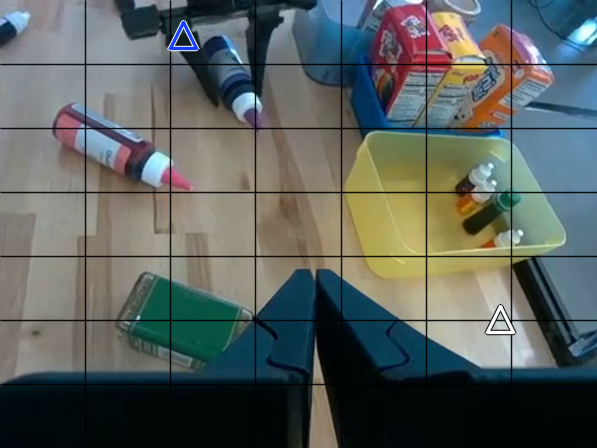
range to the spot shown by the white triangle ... 393 mm
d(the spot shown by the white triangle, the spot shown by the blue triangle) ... 399 mm
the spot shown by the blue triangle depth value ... 361 mm
